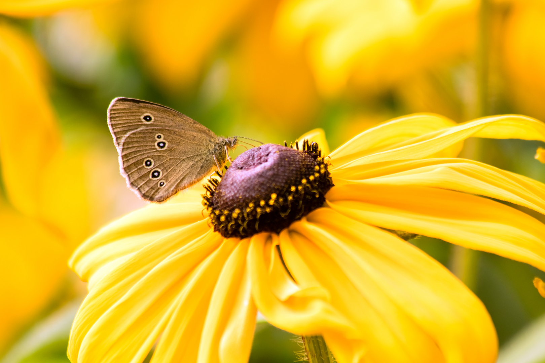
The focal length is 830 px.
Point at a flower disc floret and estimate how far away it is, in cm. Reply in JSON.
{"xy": [268, 190], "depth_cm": 11.3}
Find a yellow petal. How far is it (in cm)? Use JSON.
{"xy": [134, 234], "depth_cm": 12.8}
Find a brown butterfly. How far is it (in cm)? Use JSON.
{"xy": [163, 147], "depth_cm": 13.3}
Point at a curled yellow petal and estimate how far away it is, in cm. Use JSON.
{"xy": [388, 136], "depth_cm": 12.7}
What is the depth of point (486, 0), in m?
0.130
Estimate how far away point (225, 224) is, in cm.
11.5
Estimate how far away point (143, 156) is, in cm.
13.3
